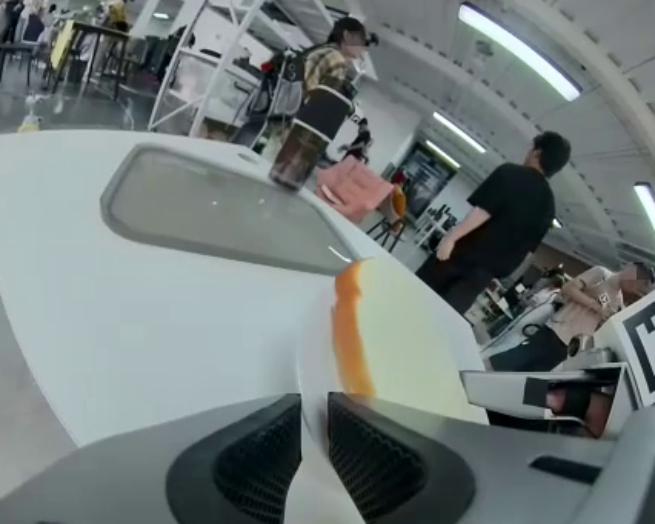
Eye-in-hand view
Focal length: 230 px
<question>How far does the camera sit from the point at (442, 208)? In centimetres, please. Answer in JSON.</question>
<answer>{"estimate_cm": 479.1}</answer>
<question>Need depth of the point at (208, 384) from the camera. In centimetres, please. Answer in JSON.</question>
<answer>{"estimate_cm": 12.4}</answer>
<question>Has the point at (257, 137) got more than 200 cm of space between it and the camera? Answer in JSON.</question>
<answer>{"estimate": false}</answer>
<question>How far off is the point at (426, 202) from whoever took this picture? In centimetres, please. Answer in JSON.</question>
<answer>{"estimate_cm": 487.2}</answer>
